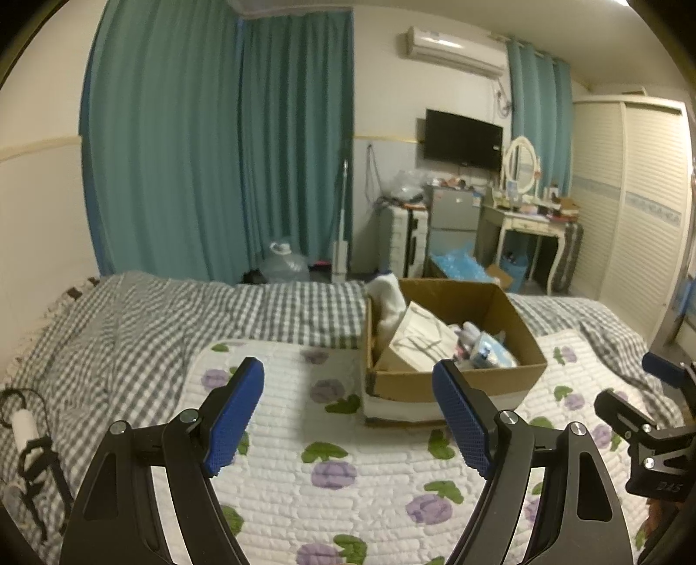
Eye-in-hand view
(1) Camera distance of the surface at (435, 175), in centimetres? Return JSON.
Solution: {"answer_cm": 194.5}
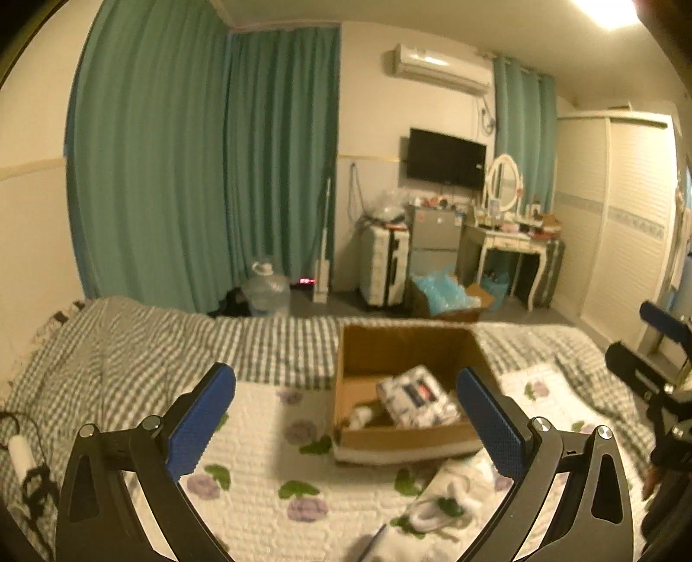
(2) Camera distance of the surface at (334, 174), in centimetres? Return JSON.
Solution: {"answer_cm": 197.6}
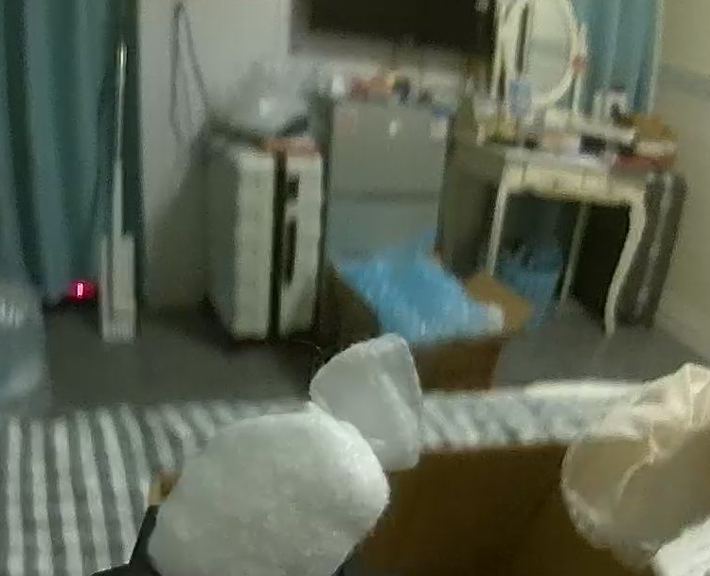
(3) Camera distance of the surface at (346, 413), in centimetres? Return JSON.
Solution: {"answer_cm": 10.4}
